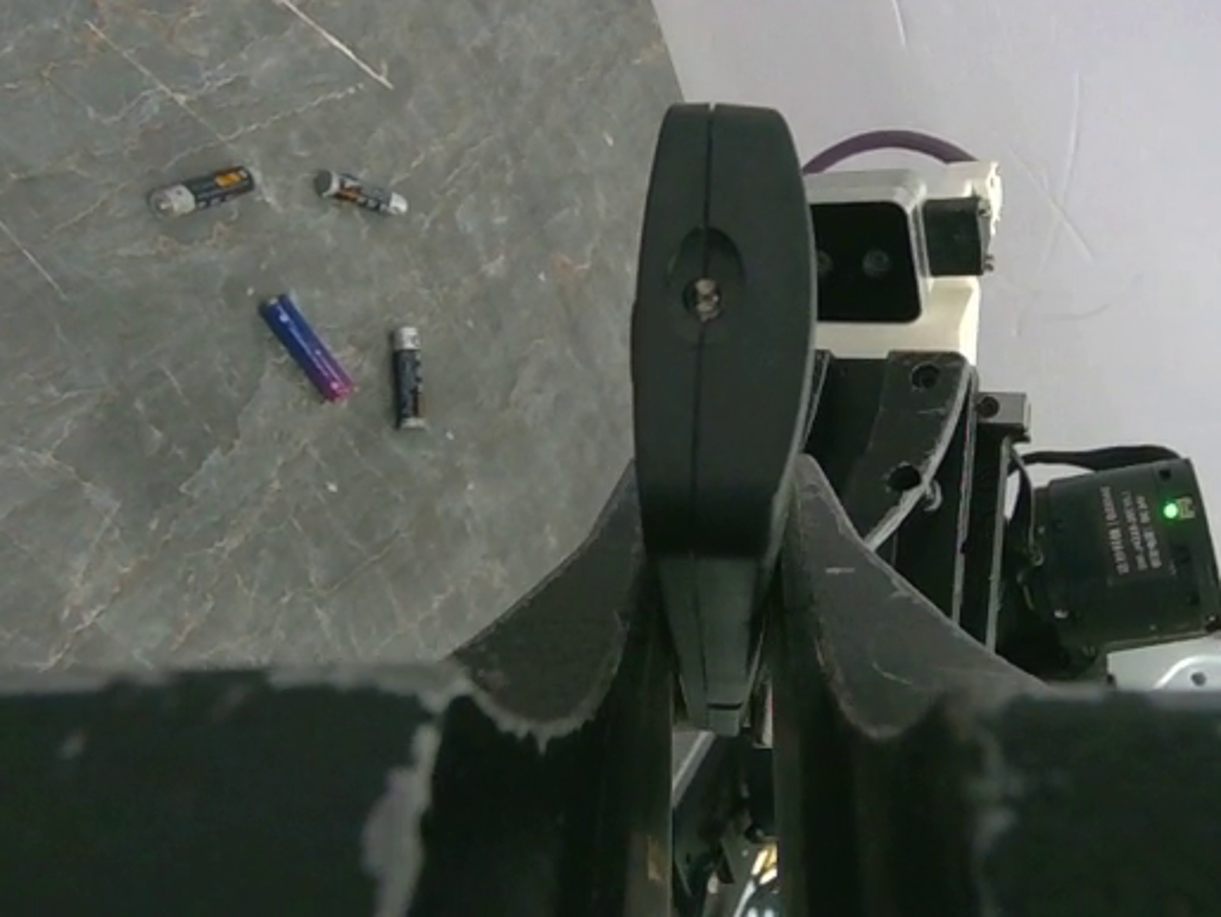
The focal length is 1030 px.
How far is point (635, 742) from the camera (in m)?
0.075
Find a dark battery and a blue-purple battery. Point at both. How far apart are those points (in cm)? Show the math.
Dark battery: at (207, 191), depth ≈ 34.3 cm
Blue-purple battery: at (290, 329), depth ≈ 36.5 cm
Gap in the image plane ≈ 4.9 cm
Depth gap = 36.5 - 34.3 = 2.2 cm
Straight-line distance = √(gap in the image plane² + depth gap²) = √(4.9² + 2.2²) = 5.4 cm
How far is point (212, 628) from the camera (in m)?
0.316
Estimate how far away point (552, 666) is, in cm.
7.6
